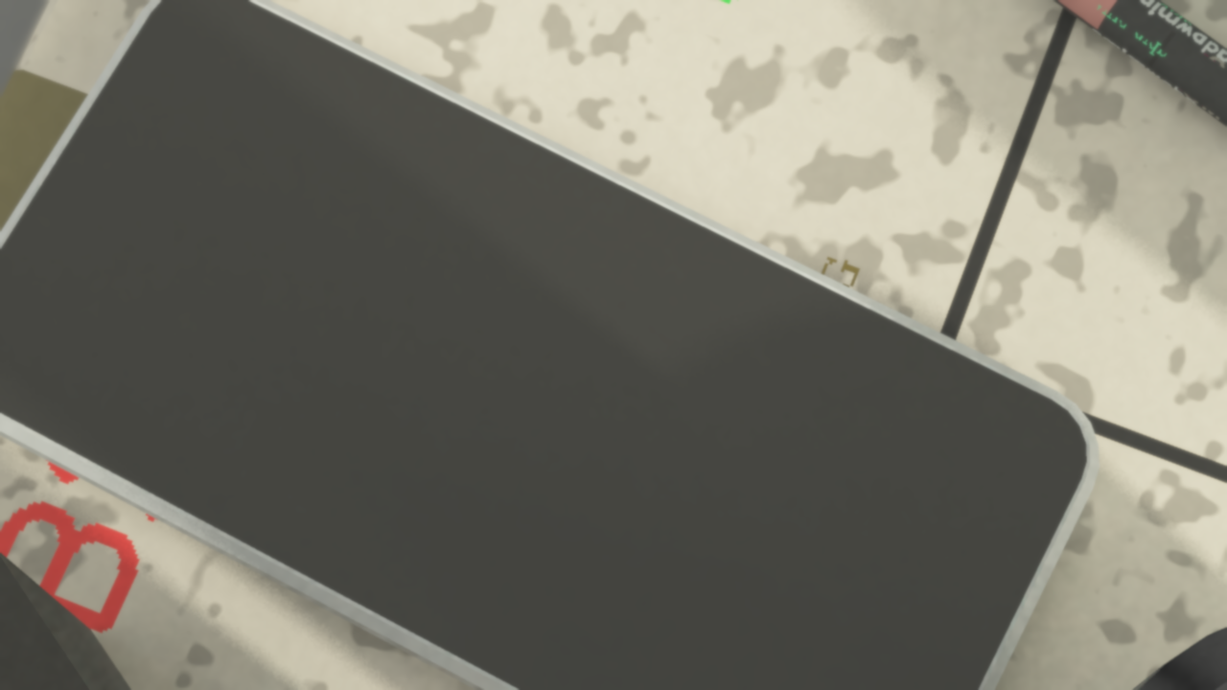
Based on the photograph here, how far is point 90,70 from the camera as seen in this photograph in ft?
1.198

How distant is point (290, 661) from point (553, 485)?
0.043m

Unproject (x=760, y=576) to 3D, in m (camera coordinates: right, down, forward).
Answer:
(0.020, 0.031, 0.334)

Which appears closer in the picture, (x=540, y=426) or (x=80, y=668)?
(x=80, y=668)

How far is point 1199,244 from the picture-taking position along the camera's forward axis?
0.356 metres

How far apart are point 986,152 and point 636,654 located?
0.298 ft

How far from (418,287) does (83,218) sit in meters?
0.049

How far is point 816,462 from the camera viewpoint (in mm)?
339

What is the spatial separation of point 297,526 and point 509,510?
29mm

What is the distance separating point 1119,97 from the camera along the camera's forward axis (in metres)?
0.363

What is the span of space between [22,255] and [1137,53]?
16.2 centimetres

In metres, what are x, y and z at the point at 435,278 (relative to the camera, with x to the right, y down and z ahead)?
(-0.025, -0.009, 0.347)

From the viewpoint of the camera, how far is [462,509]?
1.107ft

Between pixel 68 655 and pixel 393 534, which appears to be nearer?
pixel 68 655

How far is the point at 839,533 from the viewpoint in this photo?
336 mm

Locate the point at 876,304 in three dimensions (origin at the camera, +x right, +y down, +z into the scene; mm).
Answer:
(37, -6, 347)

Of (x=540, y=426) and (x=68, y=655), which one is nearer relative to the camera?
(x=68, y=655)

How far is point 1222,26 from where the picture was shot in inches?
14.41

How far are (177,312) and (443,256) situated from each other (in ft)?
0.124

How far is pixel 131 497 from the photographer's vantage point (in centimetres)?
33.9

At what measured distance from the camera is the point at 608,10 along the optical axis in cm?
36.7
